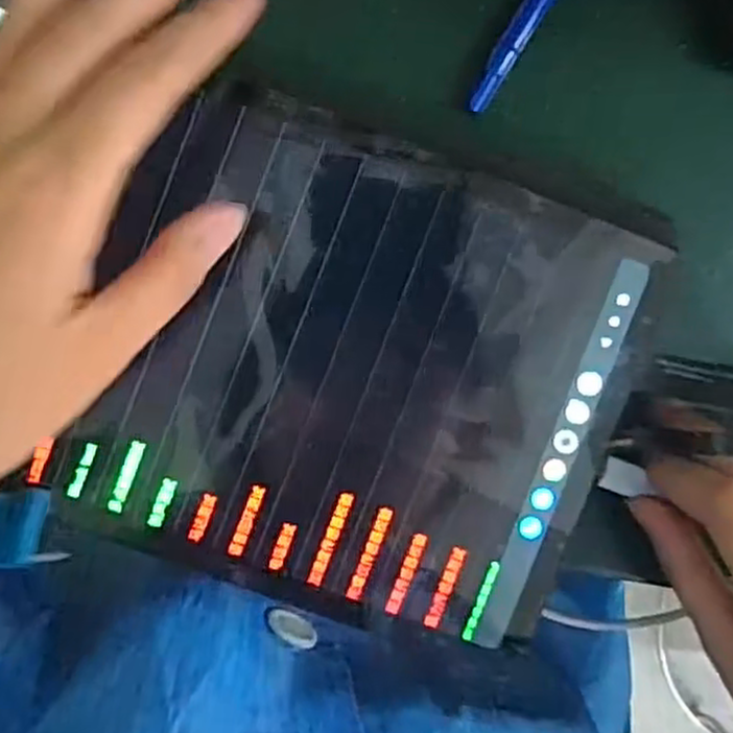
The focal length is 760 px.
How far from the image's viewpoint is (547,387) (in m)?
0.248

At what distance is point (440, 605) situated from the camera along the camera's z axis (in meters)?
0.259

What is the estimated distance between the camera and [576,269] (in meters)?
0.241

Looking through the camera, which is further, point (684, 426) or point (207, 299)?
point (684, 426)

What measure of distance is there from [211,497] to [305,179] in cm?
10.6

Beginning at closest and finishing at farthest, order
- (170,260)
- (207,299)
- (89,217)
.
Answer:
(89,217) → (170,260) → (207,299)

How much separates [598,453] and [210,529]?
12.8 centimetres

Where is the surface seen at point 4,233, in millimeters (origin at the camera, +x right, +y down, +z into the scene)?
(-73, -27, 149)

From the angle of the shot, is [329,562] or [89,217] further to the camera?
[329,562]

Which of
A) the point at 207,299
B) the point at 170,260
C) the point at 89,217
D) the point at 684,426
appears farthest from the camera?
the point at 684,426

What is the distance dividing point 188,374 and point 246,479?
0.127ft

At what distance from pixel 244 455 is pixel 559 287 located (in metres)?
0.114

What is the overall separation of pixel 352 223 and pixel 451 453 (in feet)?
0.266

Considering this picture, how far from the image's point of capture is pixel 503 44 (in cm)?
24.9

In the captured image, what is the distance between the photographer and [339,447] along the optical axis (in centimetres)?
24.9

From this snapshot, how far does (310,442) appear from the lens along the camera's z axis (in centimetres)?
24.8

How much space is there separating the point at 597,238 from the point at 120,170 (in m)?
0.150

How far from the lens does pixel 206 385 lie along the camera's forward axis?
242 millimetres

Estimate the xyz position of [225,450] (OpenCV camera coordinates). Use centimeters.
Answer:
(-4.5, 2.6, 24.7)

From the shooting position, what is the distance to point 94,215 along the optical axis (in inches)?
6.32

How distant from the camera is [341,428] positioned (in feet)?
0.813

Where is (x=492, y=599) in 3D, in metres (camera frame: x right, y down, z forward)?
(0.041, 0.075, 0.260)
